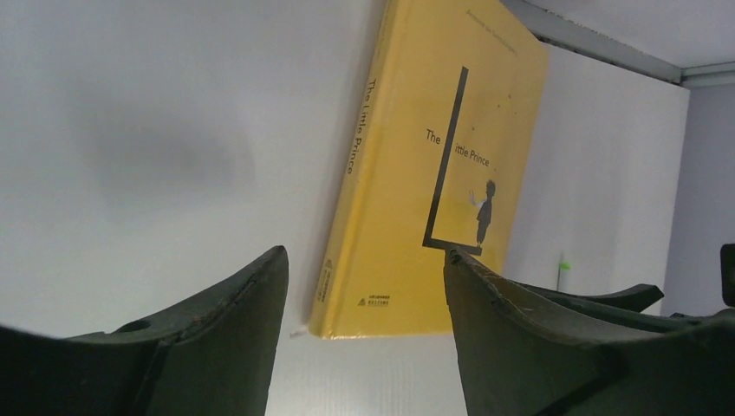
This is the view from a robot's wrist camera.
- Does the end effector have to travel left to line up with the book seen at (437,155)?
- No
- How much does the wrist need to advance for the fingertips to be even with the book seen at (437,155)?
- 75 millimeters
